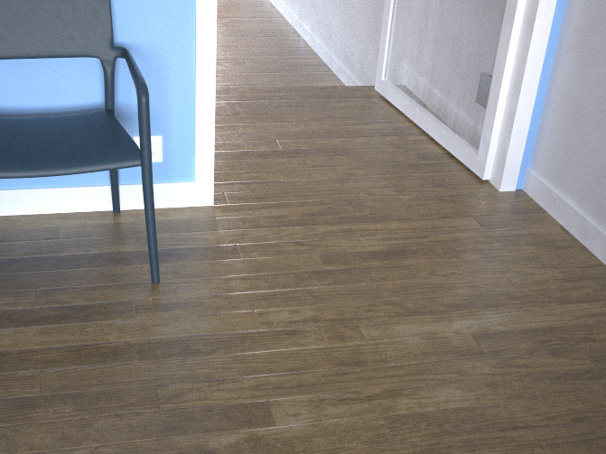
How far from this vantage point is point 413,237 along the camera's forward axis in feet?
7.45

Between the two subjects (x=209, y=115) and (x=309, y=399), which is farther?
(x=209, y=115)

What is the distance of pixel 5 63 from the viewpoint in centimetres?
204

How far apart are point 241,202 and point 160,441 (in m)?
1.03

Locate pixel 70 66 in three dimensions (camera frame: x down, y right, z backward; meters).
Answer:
(-0.42, -0.61, -2.08)

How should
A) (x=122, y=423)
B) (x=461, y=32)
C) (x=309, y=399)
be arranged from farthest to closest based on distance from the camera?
(x=461, y=32) > (x=309, y=399) > (x=122, y=423)

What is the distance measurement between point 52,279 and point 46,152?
33 cm

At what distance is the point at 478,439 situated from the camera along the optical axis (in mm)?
1560

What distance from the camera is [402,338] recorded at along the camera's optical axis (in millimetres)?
1835

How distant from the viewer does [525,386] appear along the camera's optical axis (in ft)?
5.63

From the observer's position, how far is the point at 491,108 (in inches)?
100

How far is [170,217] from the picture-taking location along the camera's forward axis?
2275mm

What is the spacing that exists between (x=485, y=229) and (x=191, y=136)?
35.0 inches

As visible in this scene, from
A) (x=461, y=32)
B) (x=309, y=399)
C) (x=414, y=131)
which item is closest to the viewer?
(x=309, y=399)

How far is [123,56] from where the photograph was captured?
6.56 feet

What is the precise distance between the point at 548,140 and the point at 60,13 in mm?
1463

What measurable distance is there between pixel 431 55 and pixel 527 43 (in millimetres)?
587

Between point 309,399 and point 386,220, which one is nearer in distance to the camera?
point 309,399

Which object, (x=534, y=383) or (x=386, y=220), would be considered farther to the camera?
(x=386, y=220)

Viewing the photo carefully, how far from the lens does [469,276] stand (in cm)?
210

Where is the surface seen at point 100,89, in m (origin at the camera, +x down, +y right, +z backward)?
(-0.37, -0.54, -2.13)

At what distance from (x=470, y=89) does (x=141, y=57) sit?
1139mm

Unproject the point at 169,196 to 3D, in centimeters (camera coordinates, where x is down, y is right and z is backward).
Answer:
(-9, -39, -231)
